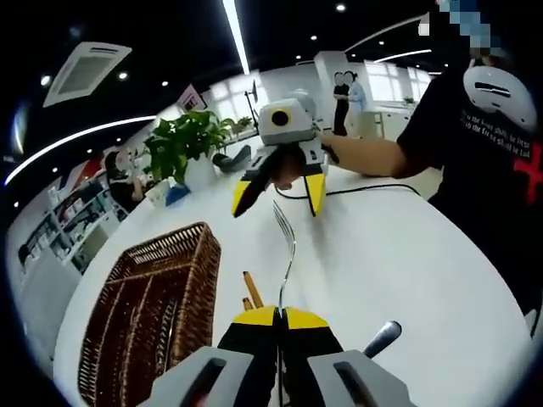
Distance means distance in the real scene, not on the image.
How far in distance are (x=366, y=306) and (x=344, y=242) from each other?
9.6 cm

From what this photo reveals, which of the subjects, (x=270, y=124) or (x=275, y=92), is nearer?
(x=270, y=124)

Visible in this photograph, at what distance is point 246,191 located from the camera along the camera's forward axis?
0.206 m

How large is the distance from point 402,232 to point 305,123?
0.201 metres

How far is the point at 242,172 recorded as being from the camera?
2.082 feet

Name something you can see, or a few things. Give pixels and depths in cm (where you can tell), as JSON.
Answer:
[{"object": "metal fork", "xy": [291, 247], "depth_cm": 24.8}, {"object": "metal handle", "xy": [383, 337], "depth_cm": 11.4}, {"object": "wicker tray", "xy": [127, 280]}, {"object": "white table", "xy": [399, 254], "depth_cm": 18.3}, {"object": "black shirt", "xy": [484, 144]}]

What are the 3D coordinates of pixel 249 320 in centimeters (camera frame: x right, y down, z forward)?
(-1.7, 5.2, 8.2)

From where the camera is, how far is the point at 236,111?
3.836 m

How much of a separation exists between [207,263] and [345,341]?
191 millimetres

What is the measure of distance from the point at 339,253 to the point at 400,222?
109 mm

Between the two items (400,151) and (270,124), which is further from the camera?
(400,151)

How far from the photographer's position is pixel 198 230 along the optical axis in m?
0.278

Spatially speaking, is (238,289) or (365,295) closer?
(365,295)

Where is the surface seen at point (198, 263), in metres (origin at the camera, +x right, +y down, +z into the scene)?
(-0.102, 0.053, 0.199)

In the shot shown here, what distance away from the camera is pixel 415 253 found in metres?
0.174

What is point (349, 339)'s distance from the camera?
0.126 metres

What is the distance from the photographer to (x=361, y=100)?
2.372 m

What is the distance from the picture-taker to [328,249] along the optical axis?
22.7 cm
